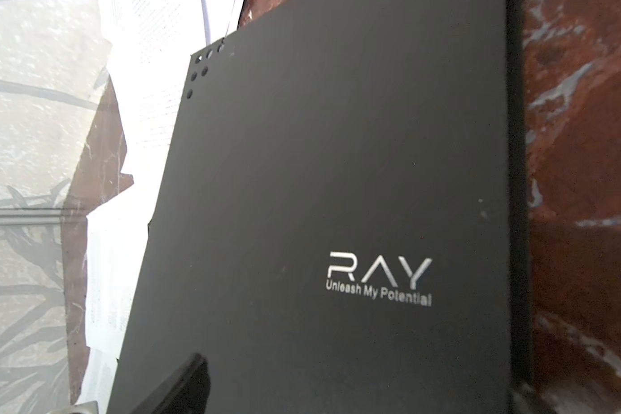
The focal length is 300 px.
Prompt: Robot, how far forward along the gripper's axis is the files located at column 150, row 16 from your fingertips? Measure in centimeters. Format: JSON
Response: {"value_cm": 32.9}

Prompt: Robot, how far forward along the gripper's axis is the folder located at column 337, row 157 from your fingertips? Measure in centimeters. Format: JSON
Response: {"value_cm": 6.5}

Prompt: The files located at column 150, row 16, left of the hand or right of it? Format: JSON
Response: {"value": "left"}

